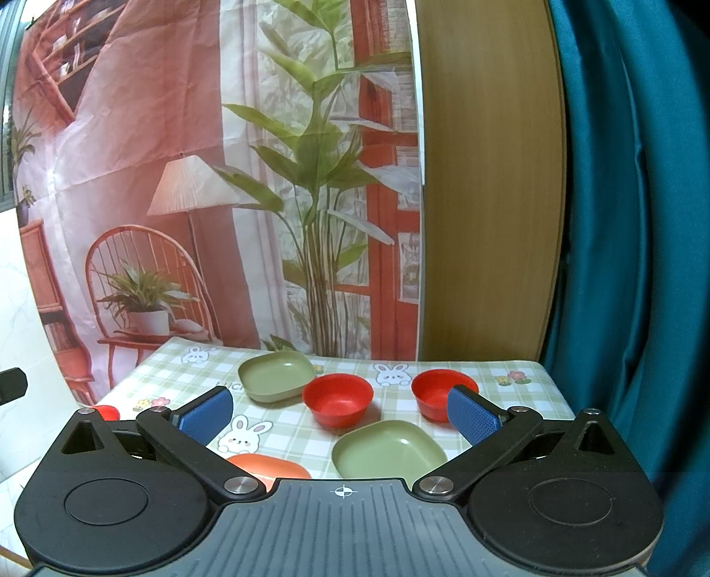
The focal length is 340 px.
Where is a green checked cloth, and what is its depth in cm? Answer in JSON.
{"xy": [183, 369], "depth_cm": 70.8}
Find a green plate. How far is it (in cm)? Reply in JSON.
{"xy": [272, 377], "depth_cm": 67.9}
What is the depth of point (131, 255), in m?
0.744
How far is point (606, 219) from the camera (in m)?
0.460
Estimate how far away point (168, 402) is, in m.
0.592
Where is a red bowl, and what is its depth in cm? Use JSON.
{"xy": [338, 399], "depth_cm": 59.5}
